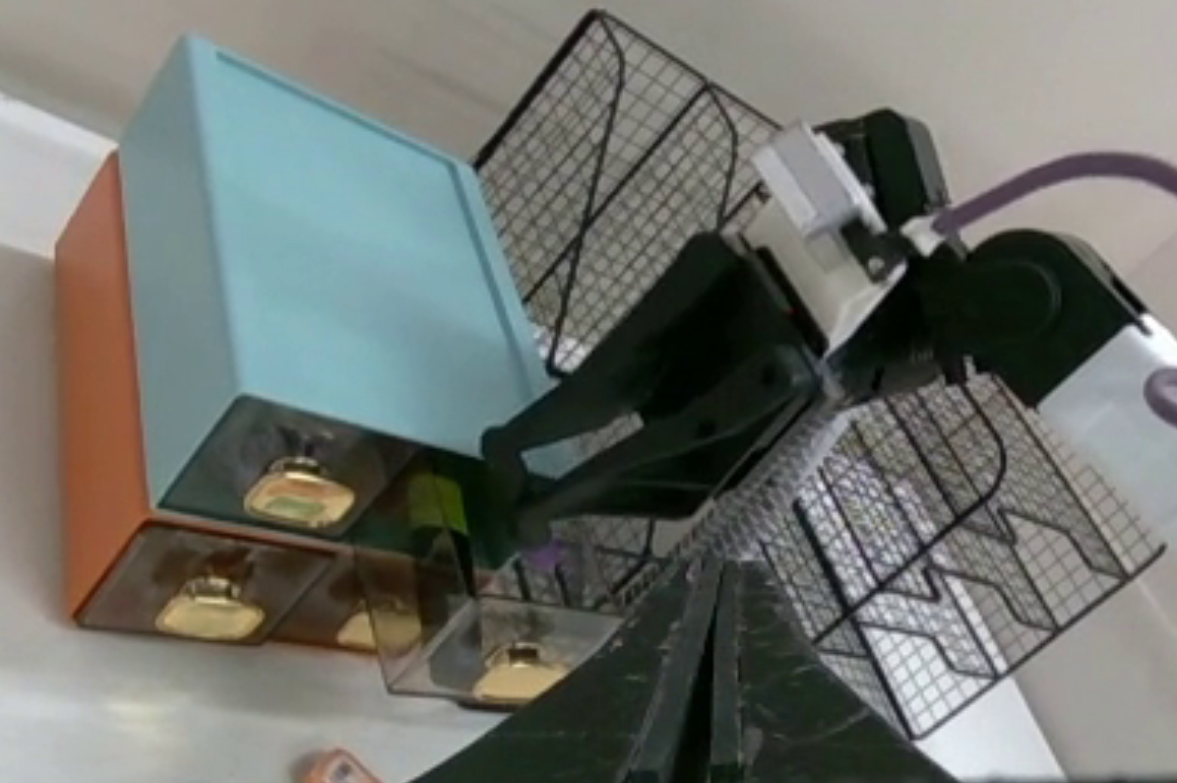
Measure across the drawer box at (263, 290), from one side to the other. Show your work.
True span ≈ 17.3 cm
Edge pixels: (131, 301), (508, 270)
Span in pixels = √((508 − 131)² + (301 − 270)²) = 378 px
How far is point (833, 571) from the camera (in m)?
0.969
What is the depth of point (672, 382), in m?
0.469
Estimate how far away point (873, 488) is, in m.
1.110
